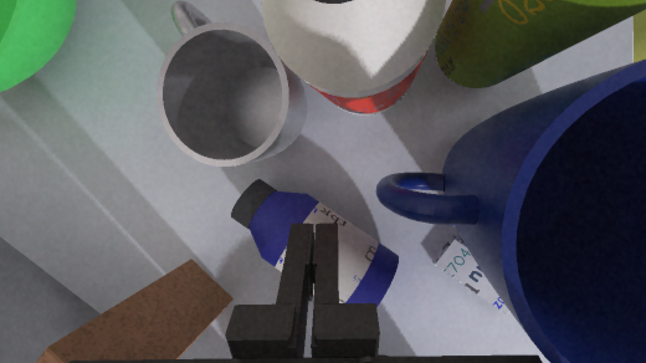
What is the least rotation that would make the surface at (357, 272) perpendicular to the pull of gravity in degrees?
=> About 25°
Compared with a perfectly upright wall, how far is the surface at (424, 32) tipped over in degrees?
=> About 33°
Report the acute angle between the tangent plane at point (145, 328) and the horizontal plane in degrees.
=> About 90°
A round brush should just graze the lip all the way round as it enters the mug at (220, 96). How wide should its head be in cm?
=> About 6 cm
